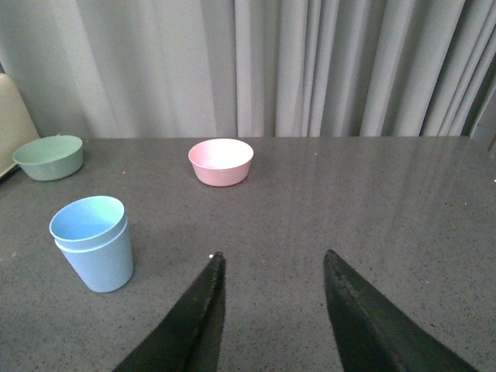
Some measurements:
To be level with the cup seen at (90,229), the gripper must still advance 9.0 inches.
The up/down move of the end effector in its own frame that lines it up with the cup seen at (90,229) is 6.4 inches down.
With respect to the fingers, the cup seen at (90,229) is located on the left.
